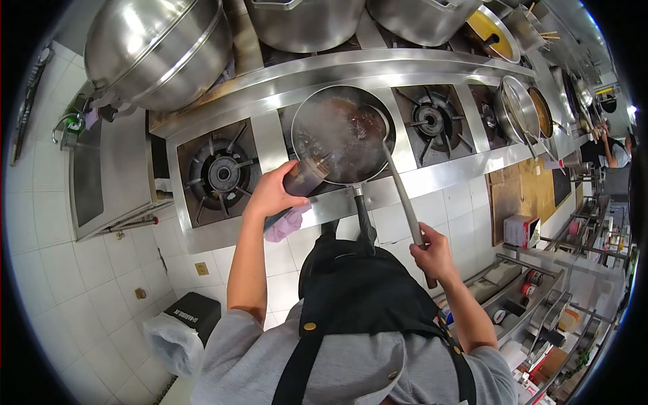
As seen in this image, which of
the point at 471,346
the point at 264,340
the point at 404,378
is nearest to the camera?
the point at 404,378

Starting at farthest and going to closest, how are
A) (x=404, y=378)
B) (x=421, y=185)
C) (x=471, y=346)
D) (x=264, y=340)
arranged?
1. (x=421, y=185)
2. (x=471, y=346)
3. (x=264, y=340)
4. (x=404, y=378)

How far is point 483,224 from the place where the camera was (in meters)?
1.425

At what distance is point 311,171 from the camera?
419 millimetres

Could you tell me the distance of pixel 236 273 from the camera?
356mm

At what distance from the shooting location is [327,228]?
134.0 cm

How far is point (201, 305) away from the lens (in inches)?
46.93

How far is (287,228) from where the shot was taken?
1.967 ft

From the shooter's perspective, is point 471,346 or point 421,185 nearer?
point 471,346

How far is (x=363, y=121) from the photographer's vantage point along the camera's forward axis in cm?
57.5

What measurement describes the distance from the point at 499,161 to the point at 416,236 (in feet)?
2.285

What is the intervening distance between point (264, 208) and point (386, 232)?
46.88 inches

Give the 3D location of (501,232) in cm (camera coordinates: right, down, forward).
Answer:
(166.9, 33.9, 143.6)

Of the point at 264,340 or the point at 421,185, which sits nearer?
the point at 264,340

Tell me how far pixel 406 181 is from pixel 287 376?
25.61 inches

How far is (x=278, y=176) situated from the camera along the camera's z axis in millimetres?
405

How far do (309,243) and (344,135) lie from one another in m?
0.899

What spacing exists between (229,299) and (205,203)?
38.4cm

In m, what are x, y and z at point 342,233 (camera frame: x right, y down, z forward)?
(0.112, 0.237, 1.342)

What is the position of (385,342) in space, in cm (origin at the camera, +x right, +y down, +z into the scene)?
(7.3, 17.7, 20.1)

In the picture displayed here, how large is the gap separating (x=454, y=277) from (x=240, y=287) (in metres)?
0.411

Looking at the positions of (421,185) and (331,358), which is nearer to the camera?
(331,358)

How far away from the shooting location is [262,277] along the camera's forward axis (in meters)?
0.377
